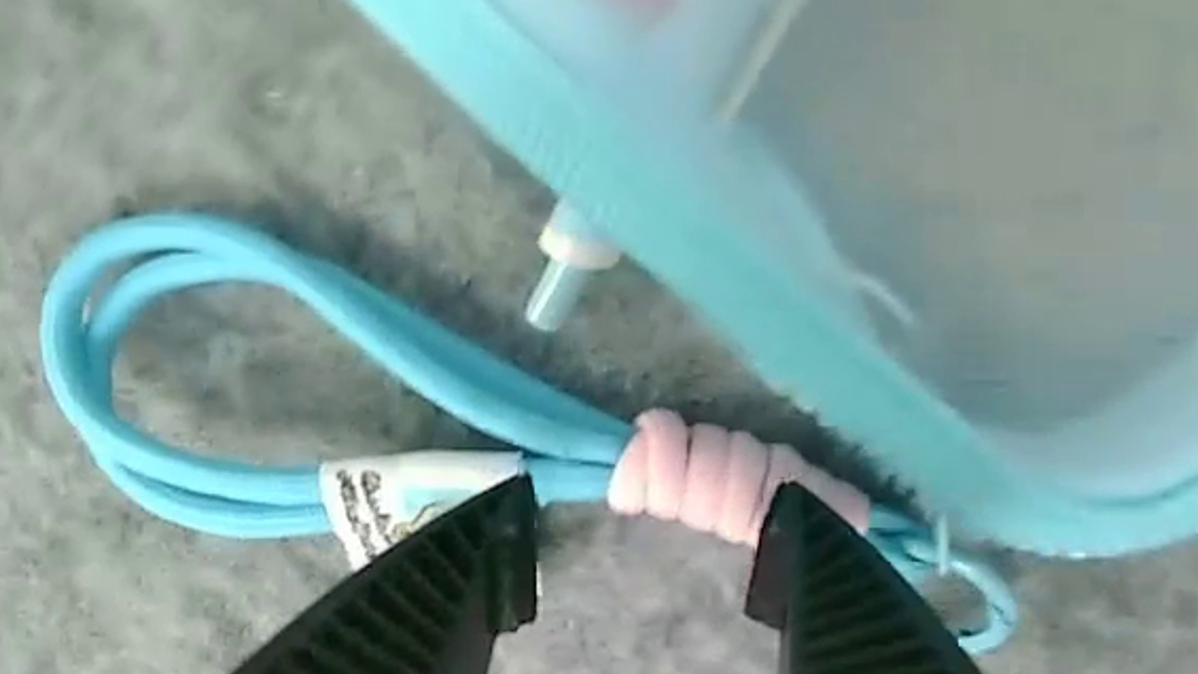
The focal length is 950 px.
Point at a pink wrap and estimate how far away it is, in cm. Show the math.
Pixel: (709, 475)
Edge pixels: (728, 542), (757, 440)
Size in pixels = sqrt((757 - 728)^2 + (542 - 440)^2) = 106 px
Physical size ≈ 1.6 cm
Depth = focal length * physical size / size in pixels = 950 * 1.6 / 106 = 14.3 cm
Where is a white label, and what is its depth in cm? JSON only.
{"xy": [416, 484], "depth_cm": 14.6}
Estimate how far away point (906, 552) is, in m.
0.138
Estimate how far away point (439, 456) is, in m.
0.147
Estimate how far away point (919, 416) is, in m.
0.128
